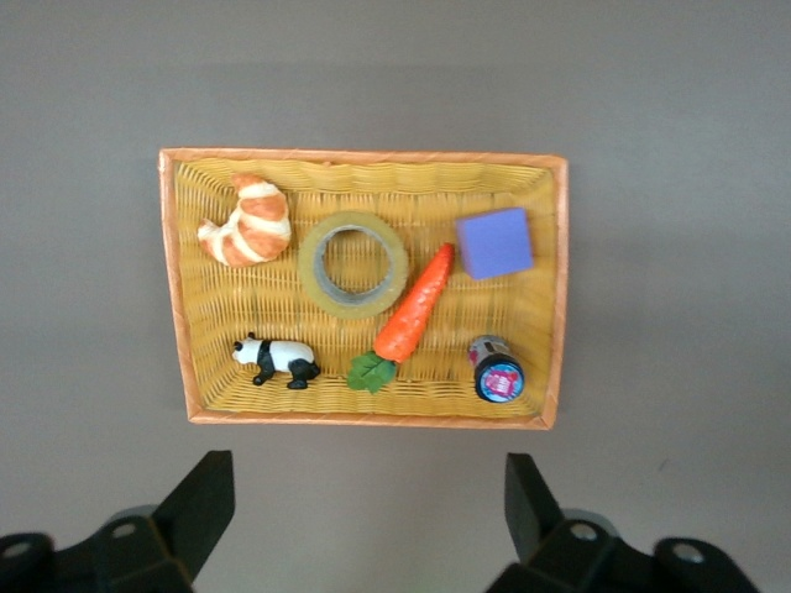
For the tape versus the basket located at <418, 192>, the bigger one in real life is the basket.
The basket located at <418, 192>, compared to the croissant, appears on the right side in the image.
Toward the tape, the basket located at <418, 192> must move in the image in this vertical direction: down.
